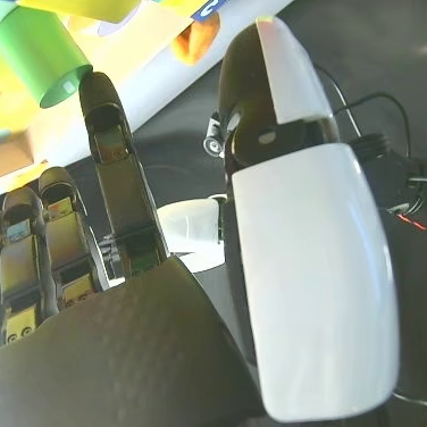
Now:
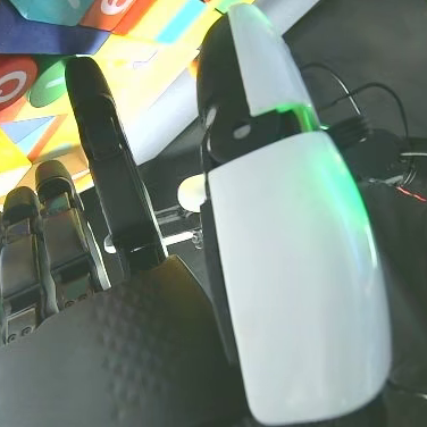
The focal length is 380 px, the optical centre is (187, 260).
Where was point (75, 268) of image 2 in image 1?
on the gripper
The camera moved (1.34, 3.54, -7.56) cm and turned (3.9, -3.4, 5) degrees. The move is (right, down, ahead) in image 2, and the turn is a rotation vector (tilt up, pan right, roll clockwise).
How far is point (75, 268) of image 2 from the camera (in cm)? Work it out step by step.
Same point in image 1: it moves with the camera, so can't triangulate
Estimated depth ~ 10.7 cm
